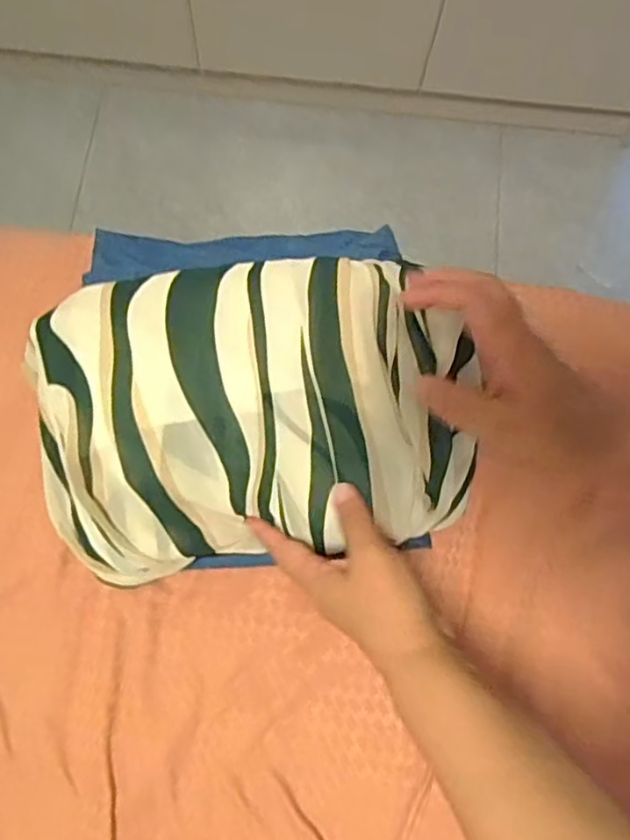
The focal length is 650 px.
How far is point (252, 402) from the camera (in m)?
0.432
